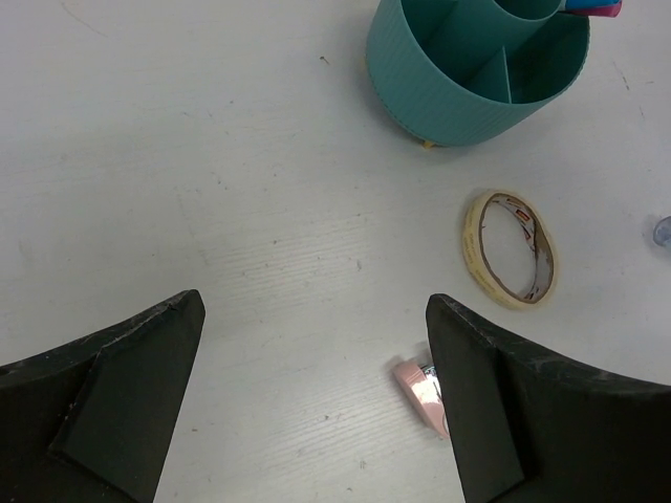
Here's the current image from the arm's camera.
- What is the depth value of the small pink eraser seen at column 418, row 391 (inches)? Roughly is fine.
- ~12 inches
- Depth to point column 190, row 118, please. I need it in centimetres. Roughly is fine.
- ~32 centimetres
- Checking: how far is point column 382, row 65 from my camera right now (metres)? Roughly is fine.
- ~0.30 metres
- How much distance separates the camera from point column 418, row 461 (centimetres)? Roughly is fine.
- ~32 centimetres
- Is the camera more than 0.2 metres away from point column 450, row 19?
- yes
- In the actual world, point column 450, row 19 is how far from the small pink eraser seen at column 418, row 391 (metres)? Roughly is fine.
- ~0.26 metres
